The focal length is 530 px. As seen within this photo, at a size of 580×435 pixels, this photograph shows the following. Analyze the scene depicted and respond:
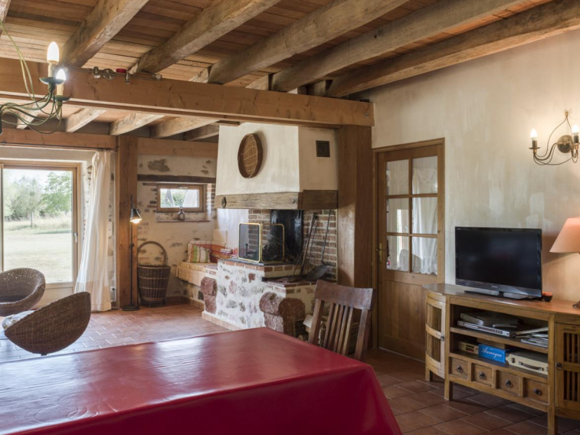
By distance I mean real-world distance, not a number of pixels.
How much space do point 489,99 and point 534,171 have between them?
0.68 meters

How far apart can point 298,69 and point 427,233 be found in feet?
5.87

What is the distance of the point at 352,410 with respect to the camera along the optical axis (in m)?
2.14

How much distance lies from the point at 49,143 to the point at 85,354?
5.30m

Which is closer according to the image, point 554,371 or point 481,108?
point 554,371

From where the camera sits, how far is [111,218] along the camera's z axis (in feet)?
24.3

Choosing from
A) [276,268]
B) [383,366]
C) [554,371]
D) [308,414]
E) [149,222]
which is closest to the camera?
[308,414]

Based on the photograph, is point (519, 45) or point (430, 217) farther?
point (430, 217)

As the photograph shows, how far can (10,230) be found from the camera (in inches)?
278

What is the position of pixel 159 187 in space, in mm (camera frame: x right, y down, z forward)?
(-1921, -446, 7761)

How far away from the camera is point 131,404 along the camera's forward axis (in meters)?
1.78

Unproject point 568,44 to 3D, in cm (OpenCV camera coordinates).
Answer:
(185, -115, 361)

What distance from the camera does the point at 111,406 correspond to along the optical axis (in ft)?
5.81

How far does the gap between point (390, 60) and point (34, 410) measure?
3634 millimetres

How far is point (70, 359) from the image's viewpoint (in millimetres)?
2321

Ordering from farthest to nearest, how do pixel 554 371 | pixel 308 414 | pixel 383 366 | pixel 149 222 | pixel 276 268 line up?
pixel 149 222, pixel 276 268, pixel 383 366, pixel 554 371, pixel 308 414

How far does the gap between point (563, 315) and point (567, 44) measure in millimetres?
1806

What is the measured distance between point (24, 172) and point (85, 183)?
2.63 ft

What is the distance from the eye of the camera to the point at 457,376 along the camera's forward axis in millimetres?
3795

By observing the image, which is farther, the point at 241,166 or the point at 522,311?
the point at 241,166

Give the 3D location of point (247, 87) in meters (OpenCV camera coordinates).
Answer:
(-0.39, -1.18, 4.81)

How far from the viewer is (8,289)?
549 centimetres

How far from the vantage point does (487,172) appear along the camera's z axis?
410 centimetres
